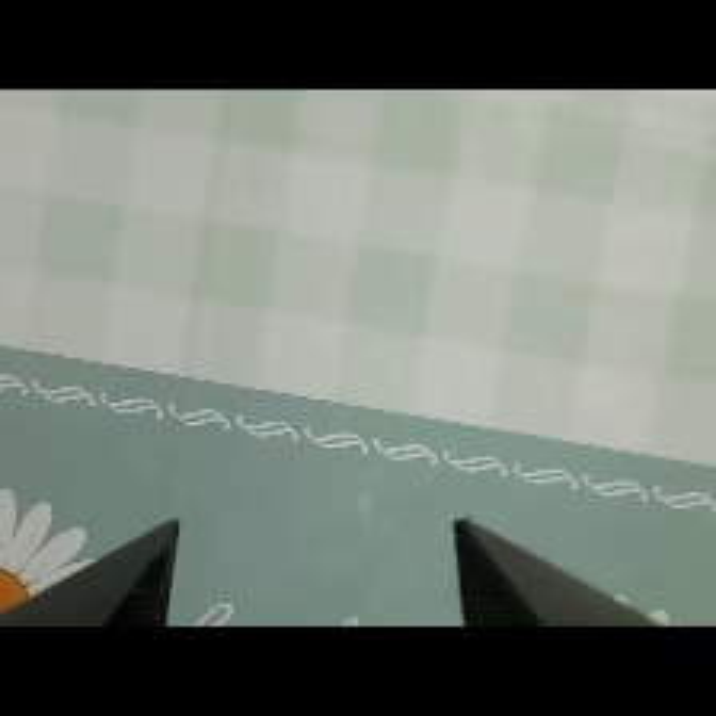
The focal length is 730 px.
Estimate depth: the spot at pixel (151, 401).
Answer:
It's 0.380 m away.
How far does the camera sit from the spot at pixel (161, 381)?
Answer:
Maybe 0.379 m.
What depth would a depth sensor at the camera report for the spot at pixel (365, 477)?
Answer:
It's 0.378 m away.
Under 0.93 m from the camera, the spot at pixel (199, 580)? True or false?
Answer:
True
depth from camera for the spot at pixel (27, 551)
Answer:
It's 0.387 m away.
What's the z-distance of the spot at pixel (573, 445) from the camera?
Answer:
Roughly 0.374 m.
